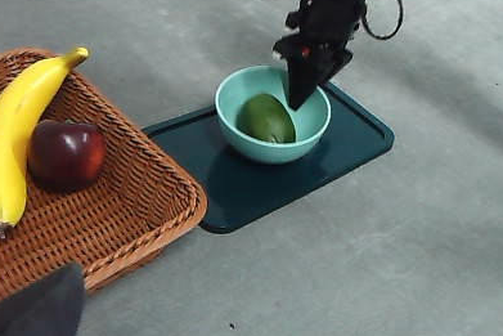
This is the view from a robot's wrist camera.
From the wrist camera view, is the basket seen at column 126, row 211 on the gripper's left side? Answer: yes
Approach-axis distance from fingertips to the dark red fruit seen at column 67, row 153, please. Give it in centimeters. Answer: Something like 36.0cm.
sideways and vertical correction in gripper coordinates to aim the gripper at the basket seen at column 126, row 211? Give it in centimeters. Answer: The alignment correction needed for the basket seen at column 126, row 211 in the tool frame is 16.1cm to the left and 18.1cm down.
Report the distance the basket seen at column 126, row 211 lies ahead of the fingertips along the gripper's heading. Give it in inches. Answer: I'd say 14.6in.
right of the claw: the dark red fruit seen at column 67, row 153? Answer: no
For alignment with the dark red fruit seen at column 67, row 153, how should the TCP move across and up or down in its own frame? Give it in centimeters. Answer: Move the gripper 20.2cm to the left and 11.9cm down.
